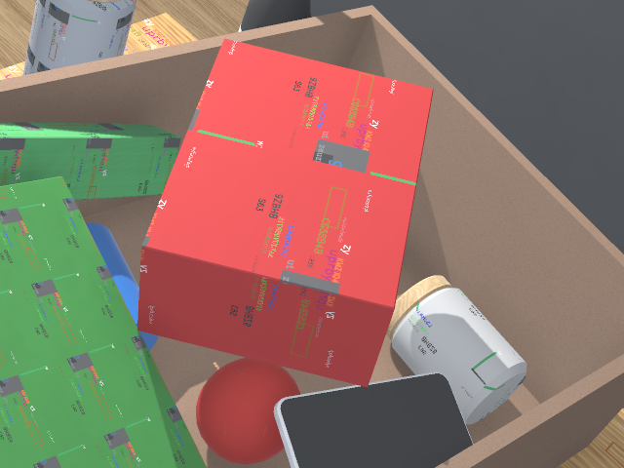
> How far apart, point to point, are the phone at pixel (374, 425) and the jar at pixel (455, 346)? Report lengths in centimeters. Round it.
12
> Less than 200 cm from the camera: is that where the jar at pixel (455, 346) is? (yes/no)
yes
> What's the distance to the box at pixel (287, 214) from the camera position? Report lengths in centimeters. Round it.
70
